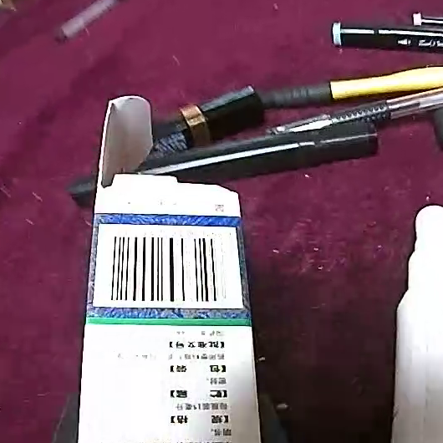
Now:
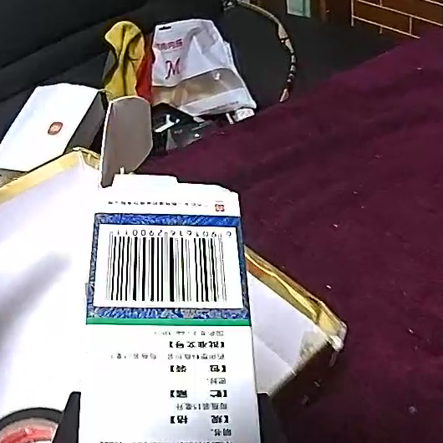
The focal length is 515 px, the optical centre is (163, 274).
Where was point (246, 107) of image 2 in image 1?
out of view
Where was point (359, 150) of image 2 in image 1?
out of view
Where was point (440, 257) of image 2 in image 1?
out of view
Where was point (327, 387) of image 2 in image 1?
out of view
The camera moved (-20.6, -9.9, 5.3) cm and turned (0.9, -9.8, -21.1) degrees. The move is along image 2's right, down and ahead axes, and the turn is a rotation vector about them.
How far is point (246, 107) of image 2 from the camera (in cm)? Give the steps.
In image 1: out of view, so can't triangulate
Depth by eye ≈ 109.7 cm
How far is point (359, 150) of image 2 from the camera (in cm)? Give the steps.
In image 1: out of view, so can't triangulate
Depth by eye ≈ 38.2 cm
